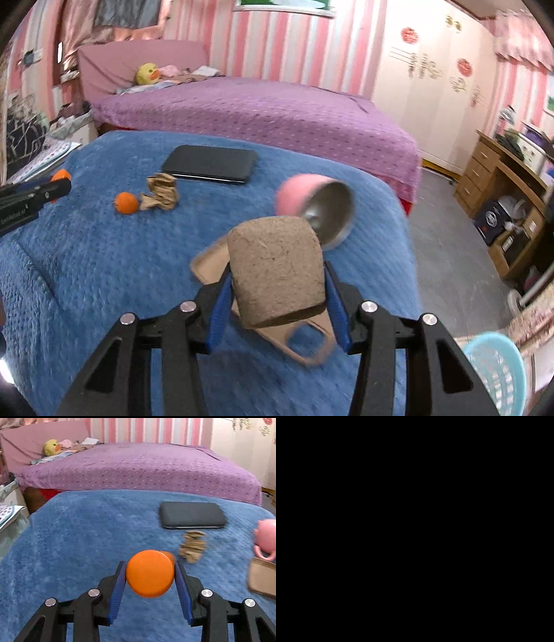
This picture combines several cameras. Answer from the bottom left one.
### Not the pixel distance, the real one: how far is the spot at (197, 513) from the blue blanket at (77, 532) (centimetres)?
I get 25.9 centimetres.

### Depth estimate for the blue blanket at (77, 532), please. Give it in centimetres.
Maybe 28.6 centimetres.

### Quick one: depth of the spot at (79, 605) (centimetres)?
Approximately 6.4 centimetres.

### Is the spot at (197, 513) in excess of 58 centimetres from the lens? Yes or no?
no

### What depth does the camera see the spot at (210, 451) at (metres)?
The camera is 1.643 metres from the spot at (210, 451).

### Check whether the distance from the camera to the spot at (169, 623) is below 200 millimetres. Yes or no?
yes

